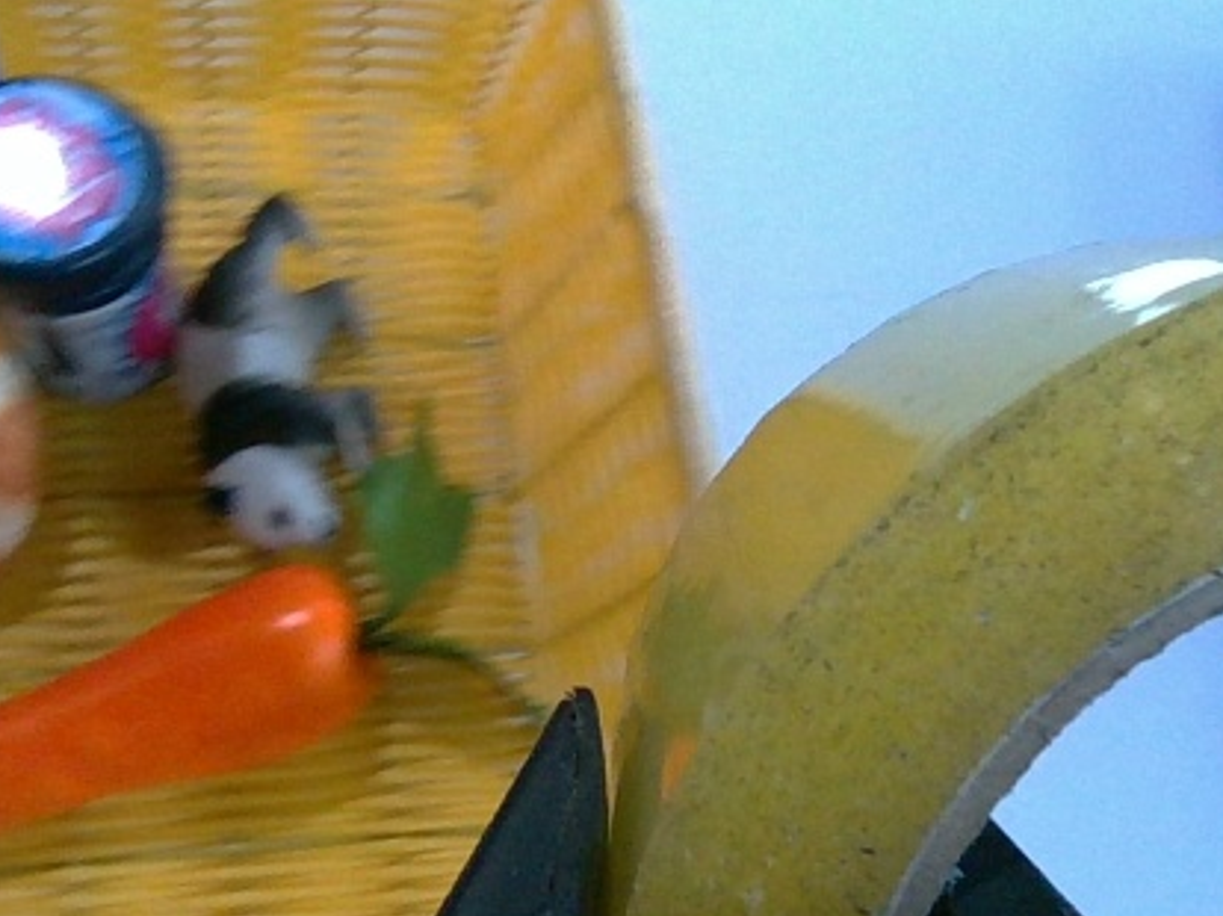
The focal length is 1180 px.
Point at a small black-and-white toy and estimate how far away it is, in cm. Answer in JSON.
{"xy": [252, 335], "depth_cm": 27.5}
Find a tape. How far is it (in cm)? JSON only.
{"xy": [1106, 441], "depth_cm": 6.3}
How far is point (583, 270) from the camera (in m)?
0.294
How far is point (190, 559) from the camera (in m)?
0.287
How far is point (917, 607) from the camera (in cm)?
6.5
